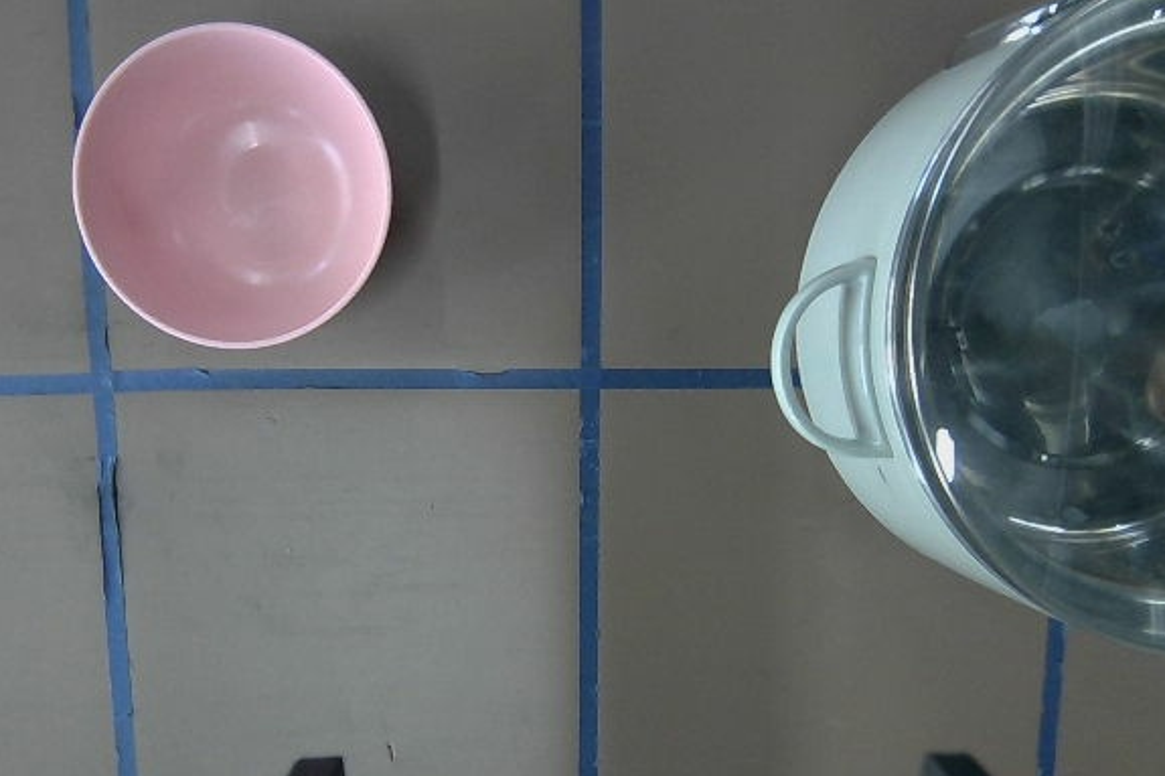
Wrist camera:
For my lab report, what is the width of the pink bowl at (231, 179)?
13.4 centimeters.
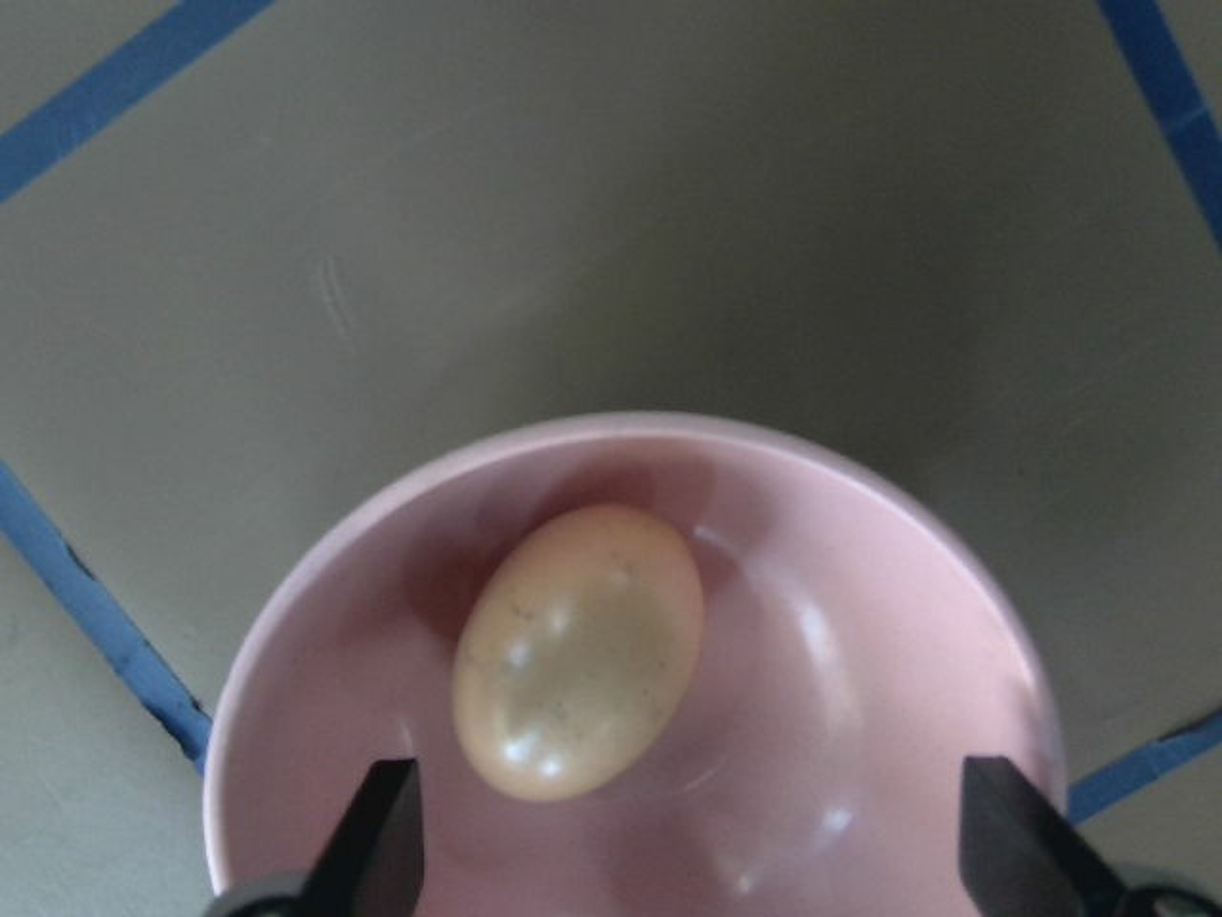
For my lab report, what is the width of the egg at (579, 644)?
4.2 centimeters.
